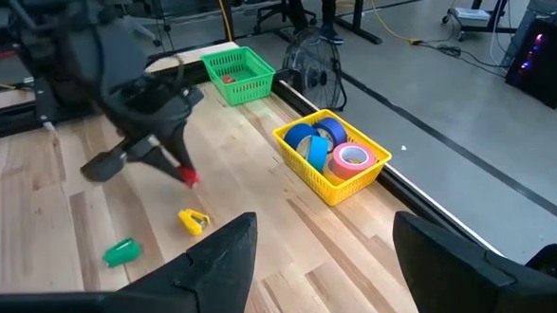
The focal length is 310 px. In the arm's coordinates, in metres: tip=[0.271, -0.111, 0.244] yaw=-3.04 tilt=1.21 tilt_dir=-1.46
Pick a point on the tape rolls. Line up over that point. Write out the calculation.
Tape rolls: at (328, 146)
Spot straight below the gripper: below the image
Error right in the image: about 0.025 m
Error up in the image: about 0.307 m
Image right, in the arm's axes = (cos(yaw), sin(yaw)) = (cos(-3.04), sin(-3.04)) = (-0.995, -0.101)
Image up, in the arm's axes = (-sin(yaw), cos(yaw)) = (0.101, -0.995)
Move = error right * image right + error up * image up = 0.025 * (-0.995, -0.101) + 0.307 * (0.101, -0.995) = (0.006, -0.308) m
Goal = tip + move = (0.271, -0.111) + (0.006, -0.308) = (0.277, -0.419) m
Distance to move = sqrt(0.006^2 + (-0.308)^2) = 0.308 m
Lined up before the move (within 0.02 m)? 0.308 >= 0.02, so no
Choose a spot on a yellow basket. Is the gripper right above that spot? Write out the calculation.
Yellow basket: at (324, 185)
Spot straight below the gripper: below the image
Error right in the image: about 0.015 m
Error up in the image: about 0.232 m
Image right, in the arm's axes = (cos(yaw), sin(yaw)) = (cos(-3.04), sin(-3.04)) = (-0.995, -0.101)
Image up, in the arm's axes = (-sin(yaw), cos(yaw)) = (0.101, -0.995)
Move = error right * image right + error up * image up = 0.015 * (-0.995, -0.101) + 0.232 * (0.101, -0.995) = (0.009, -0.232) m
Goal = tip + move = (0.271, -0.111) + (0.009, -0.232) = (0.280, -0.343) m
Distance to move = sqrt(0.009^2 + (-0.232)^2) = 0.232 m
Lined up (within 0.02 m)? 0.232 >= 0.02, so no
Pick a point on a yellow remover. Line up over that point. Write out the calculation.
Yellow remover: at (193, 220)
Spot straight below the gripper: below the image
Error right in the image: about -0.160 m
Error up in the image: about 0.189 m
Image right, in the arm's axes = (cos(yaw), sin(yaw)) = (cos(-3.04), sin(-3.04)) = (-0.995, -0.101)
Image up, in the arm's axes = (-sin(yaw), cos(yaw)) = (0.101, -0.995)
Move = error right * image right + error up * image up = -0.160 * (-0.995, -0.101) + 0.189 * (0.101, -0.995) = (0.178, -0.172) m
Goal = tip + move = (0.271, -0.111) + (0.178, -0.172) = (0.449, -0.283) m
Distance to move = sqrt(0.178^2 + (-0.172)^2) = 0.248 m
Lined up before the move (within 0.02 m)? 0.248 >= 0.02, so no
